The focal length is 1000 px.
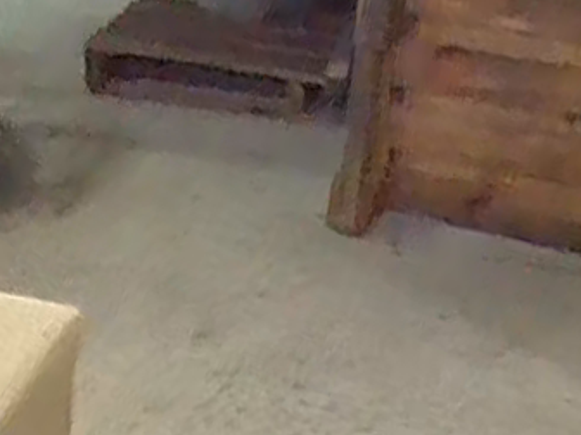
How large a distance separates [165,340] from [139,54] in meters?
0.959

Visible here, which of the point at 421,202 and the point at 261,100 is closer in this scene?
the point at 421,202

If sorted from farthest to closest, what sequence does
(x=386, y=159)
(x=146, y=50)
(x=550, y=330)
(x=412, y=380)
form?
(x=146, y=50) → (x=386, y=159) → (x=550, y=330) → (x=412, y=380)

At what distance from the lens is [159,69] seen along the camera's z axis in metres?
2.323

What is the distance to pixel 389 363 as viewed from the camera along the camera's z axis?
1545mm

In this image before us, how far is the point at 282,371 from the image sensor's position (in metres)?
1.532

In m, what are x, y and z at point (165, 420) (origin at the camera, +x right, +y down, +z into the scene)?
(-0.181, 0.292, 1.460)

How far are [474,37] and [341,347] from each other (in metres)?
0.596

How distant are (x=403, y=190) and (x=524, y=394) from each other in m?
0.534

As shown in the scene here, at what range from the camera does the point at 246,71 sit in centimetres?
241.2

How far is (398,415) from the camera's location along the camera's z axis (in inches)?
57.07

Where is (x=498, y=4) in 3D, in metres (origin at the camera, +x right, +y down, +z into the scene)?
(0.367, -0.376, 1.754)

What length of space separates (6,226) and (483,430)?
930mm

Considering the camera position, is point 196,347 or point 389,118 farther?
point 389,118

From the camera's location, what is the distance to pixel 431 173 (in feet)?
6.151

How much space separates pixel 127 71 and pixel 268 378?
106.0cm

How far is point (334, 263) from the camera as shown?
1784 mm

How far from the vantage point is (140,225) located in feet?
6.065

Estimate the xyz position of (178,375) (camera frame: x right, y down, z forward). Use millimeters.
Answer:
(-167, 237, 1515)

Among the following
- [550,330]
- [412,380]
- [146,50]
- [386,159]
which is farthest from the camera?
[146,50]

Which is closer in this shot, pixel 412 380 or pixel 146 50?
pixel 412 380

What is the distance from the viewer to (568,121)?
1789 millimetres

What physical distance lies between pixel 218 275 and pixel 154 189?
0.247 metres
